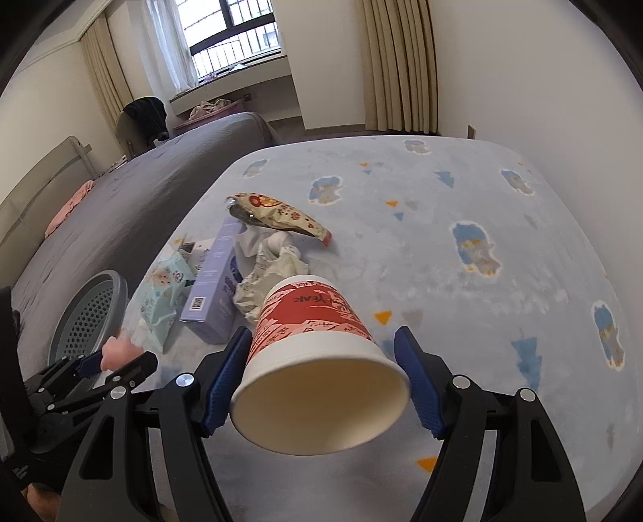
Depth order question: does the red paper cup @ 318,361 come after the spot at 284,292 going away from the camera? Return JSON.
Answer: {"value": false}
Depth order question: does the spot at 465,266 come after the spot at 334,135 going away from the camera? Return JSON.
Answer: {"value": false}
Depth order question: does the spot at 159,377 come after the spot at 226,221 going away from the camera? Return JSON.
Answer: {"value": false}
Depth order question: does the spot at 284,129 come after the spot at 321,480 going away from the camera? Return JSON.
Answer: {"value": true}
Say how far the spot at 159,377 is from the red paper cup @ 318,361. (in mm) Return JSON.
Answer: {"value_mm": 234}
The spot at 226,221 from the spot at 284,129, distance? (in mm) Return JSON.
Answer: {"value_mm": 2269}
